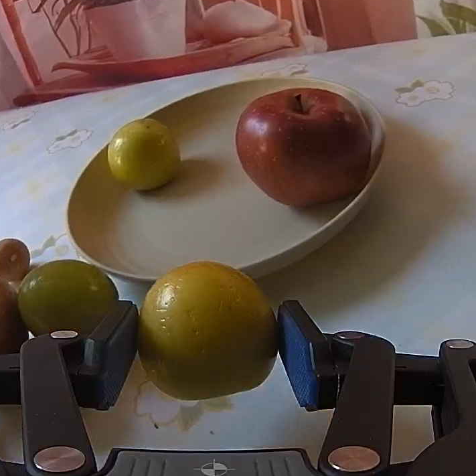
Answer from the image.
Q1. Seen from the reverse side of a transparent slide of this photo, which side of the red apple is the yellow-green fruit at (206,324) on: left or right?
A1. right

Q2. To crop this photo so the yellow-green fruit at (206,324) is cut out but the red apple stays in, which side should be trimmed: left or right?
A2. left

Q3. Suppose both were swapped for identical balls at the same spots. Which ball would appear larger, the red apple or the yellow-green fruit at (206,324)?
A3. the yellow-green fruit

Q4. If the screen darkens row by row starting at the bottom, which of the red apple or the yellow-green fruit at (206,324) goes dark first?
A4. the yellow-green fruit

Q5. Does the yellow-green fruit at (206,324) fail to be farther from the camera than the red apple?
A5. yes

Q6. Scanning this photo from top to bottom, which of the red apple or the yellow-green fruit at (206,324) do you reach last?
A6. the yellow-green fruit

